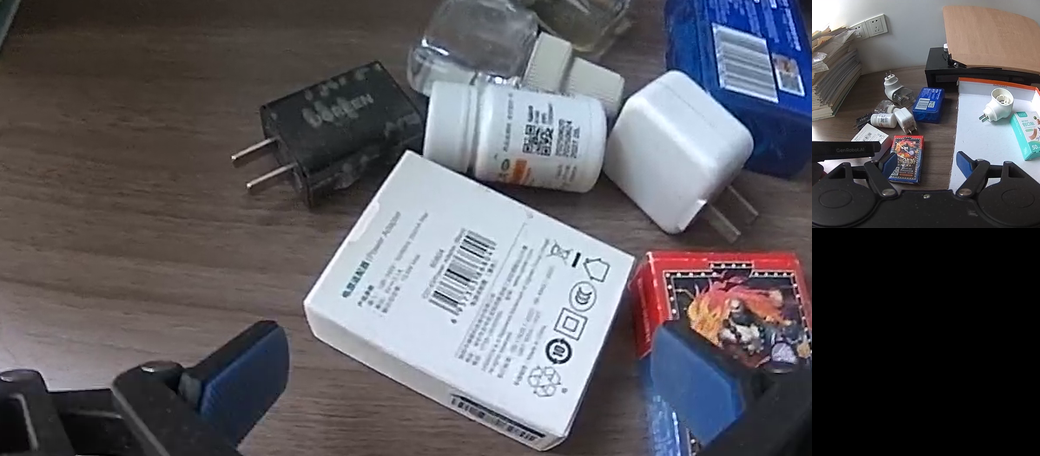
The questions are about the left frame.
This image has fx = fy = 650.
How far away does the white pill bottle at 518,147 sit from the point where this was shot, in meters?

0.202 m

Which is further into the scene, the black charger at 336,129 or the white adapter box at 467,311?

The black charger

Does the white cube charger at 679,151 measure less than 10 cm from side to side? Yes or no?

Yes

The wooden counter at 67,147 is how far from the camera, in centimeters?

21.1 cm

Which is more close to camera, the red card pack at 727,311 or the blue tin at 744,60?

The red card pack

